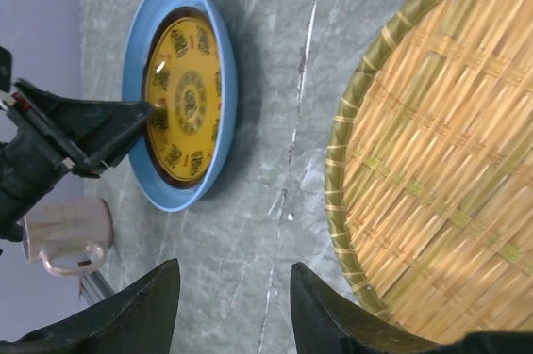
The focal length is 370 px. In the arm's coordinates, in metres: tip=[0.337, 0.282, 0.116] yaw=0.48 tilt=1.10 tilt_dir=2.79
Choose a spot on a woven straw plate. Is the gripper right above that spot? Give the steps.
Woven straw plate: at (447, 188)
Spot straight below the gripper: (336, 249)
Offset right in the picture: about 0.044 m
Offset up in the picture: about 0.032 m
Picture right, in the arm's axes = (cos(yaw), sin(yaw)) = (cos(0.48), sin(0.48)) = (0.887, 0.462)
Picture up, in the arm's axes = (-sin(yaw), cos(yaw)) = (-0.462, 0.887)
Move = offset right * picture right + offset up * picture up = 0.044 * (0.887, 0.462) + 0.032 * (-0.462, 0.887) = (0.024, 0.049) m
Goal = tip + move = (0.337, 0.282) + (0.024, 0.049) = (0.361, 0.331) m
Length of the move = sqrt(0.024^2 + 0.049^2) = 0.055 m
Lined up (within 0.02 m)? 0.055 >= 0.02, so no
